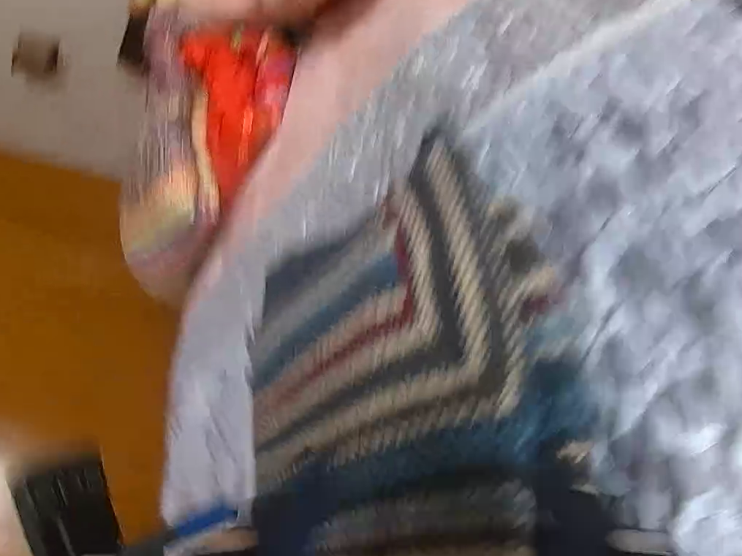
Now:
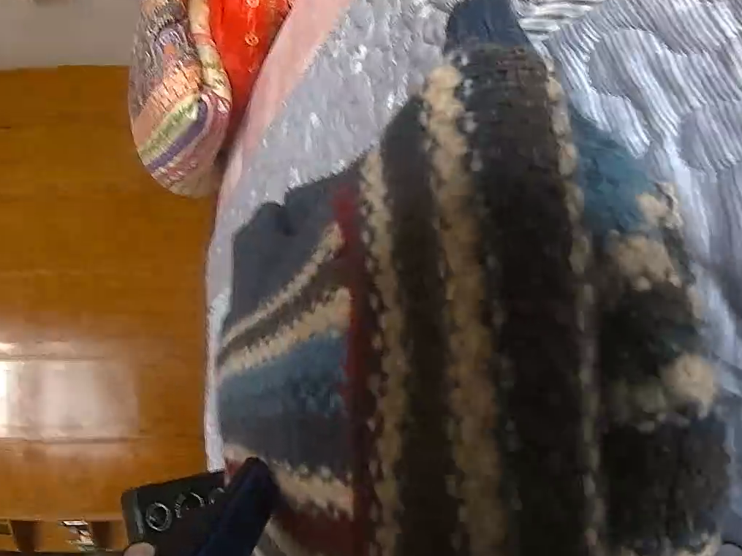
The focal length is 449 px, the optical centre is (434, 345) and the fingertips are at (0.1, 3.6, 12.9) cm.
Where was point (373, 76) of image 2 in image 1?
[366, 174]
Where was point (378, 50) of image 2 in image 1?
[368, 158]
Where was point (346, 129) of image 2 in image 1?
[341, 211]
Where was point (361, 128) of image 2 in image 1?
[353, 210]
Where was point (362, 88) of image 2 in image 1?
[356, 183]
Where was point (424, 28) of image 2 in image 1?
[399, 143]
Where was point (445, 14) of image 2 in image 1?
[413, 134]
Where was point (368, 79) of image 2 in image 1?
[360, 176]
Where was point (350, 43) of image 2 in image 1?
[344, 153]
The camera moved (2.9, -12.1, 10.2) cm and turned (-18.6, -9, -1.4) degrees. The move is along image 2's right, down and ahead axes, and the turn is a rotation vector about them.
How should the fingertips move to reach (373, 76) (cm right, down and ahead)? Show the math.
In image 1: (366, 174)
Lens distortion: too large to triangulate
Estimated depth ~ 20.3 cm
Right of the camera ~ -3.2 cm
Down from the camera ~ -14.1 cm
From the fingertips = (right, down, depth) - fingertips = (-3.2, -14.1, 20.3) - (0.1, 3.6, 12.9) = (-3.3, -17.7, 7.4) cm
Between the fingers? no
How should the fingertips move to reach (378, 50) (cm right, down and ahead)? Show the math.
In image 1: (368, 158)
Lens distortion: too large to triangulate
Estimated depth ~ 20.2 cm
Right of the camera ~ -3.0 cm
Down from the camera ~ -15.9 cm
From the fingertips = (right, down, depth) - fingertips = (-3.0, -15.9, 20.2) - (0.1, 3.6, 12.9) = (-3.1, -19.5, 7.3) cm
Between the fingers? no
